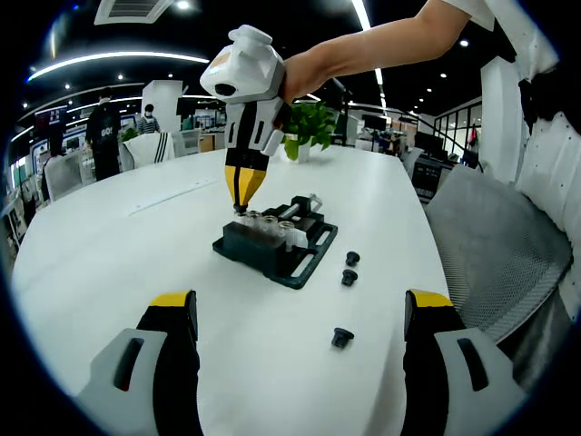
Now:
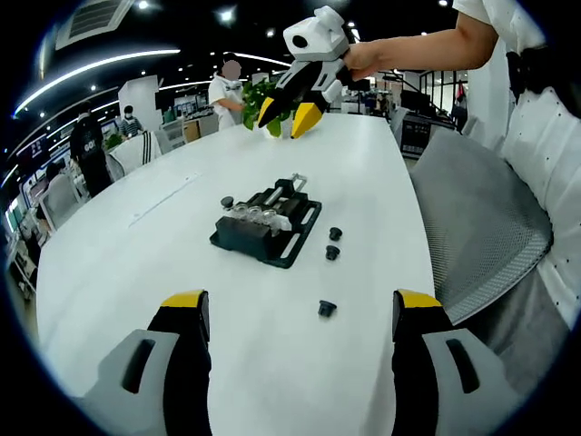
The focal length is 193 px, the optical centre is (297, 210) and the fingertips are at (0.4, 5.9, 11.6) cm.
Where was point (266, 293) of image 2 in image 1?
[273, 313]
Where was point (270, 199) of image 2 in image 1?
[286, 214]
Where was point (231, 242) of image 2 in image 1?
[238, 251]
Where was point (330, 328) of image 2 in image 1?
[345, 359]
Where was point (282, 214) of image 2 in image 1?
[299, 229]
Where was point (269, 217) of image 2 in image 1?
[285, 229]
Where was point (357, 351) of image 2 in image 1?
[370, 383]
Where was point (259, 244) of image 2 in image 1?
[269, 257]
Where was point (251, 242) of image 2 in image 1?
[261, 254]
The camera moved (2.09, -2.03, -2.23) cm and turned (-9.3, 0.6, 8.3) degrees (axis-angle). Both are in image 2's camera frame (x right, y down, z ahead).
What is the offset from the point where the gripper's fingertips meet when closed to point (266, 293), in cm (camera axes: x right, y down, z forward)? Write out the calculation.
In image 1: (273, 313)
Lens distortion: too large to triangulate
Estimated depth ≈ 20.0 cm
Right of the camera ≈ -3.5 cm
Down from the camera ≈ 9.3 cm
From the fingertips = (right, down, depth) − fingertips = (-3.5, 9.3, 20.0) − (0.4, 5.9, 11.6) = (-3.9, 3.4, 8.4) cm
Would the fingertips close on that exact spot? no
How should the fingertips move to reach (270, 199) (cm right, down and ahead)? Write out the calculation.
In image 1: (286, 214)
Lens distortion: small
Without the rotation = (286, 214) rotated by (9.3, -0.6, -8.3) degrees = (282, 184)
Parallax in y = 184 − 199 = -15 px
Pixels from centre = 184 − 210 = -26 px
Depth = (focal length × move down − pixels from centre × move ahead) ÷ parallax = (193 × (-2.03) − (-26) × (-2.23)) ÷ (-15) = (-391.79 − 57.98) ÷ (-15) = -449.77 ÷ (-15) = 30.0 cm
Right of the camera = (x − centre x) × depth ÷ focal length = (270 − 297) × 30.0 ÷ 193 = -4.2 cm
Down from the camera = (y − centre y) × depth ÷ focal length = (199 − 210) × 30.0 ÷ 193 = -1.7 cm
From the fingertips = (right, down, depth) − fingertips = (-4.2, -1.7, 30.0) − (0.4, 5.9, 11.6) = (-4.6, -7.6, 18.4) cm
Would the fingertips close on that exact spot? no
